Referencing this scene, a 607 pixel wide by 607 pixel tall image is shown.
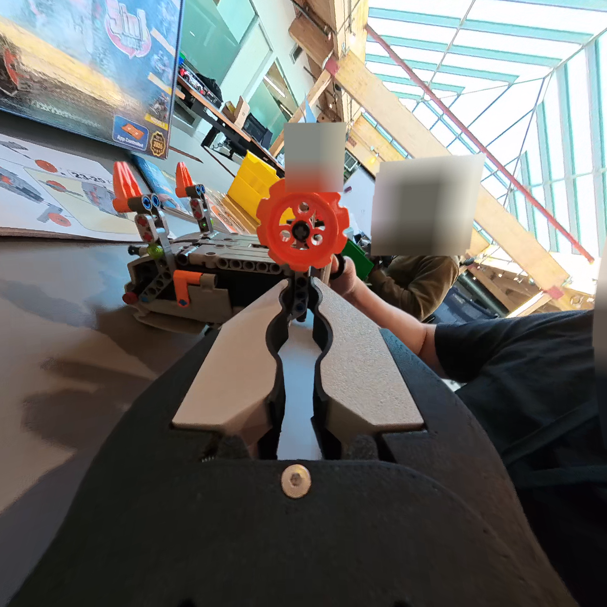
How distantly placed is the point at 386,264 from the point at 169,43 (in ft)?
3.406

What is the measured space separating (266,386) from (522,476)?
0.285 meters

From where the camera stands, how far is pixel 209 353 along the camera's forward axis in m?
0.085

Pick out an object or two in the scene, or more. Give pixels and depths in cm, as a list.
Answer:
- orange toothed wheel (302, 226): 11.5 cm
- open instruction booklet (49, 193): 19.6 cm
- yellow bin (253, 184): 56.2 cm
- printed toy box (85, 65): 23.9 cm
- dark grey holed beam (300, 295): 13.9 cm

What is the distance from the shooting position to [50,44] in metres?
0.211

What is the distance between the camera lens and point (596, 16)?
3596 mm

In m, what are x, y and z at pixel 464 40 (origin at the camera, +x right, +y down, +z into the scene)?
(3.134, -5.131, 4.965)

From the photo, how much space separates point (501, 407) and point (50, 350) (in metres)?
0.386

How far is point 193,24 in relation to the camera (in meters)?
4.149

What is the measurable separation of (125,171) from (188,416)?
129 millimetres

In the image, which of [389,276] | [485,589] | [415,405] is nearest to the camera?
[485,589]

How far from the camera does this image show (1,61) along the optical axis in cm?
18.9

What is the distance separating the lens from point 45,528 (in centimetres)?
8.7

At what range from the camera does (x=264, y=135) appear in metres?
4.892

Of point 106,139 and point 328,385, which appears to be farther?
point 106,139

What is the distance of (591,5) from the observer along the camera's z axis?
349.3 cm

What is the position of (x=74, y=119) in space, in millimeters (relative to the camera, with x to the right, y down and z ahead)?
(-222, -178, 248)
